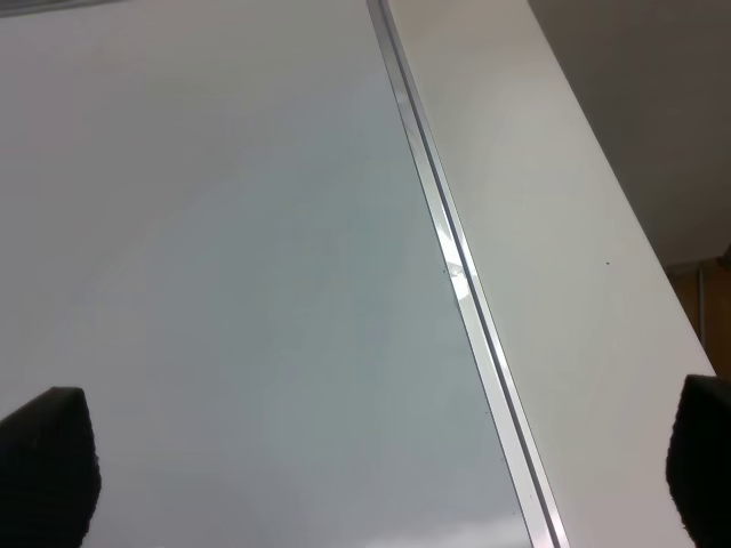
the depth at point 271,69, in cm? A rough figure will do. about 57 centimetres
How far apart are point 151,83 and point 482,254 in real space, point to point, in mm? about 300 millimetres
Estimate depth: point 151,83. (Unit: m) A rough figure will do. about 0.56 metres
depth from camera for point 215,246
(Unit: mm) about 453 millimetres
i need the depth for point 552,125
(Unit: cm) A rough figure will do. about 53 centimetres
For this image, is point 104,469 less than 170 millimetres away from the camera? no
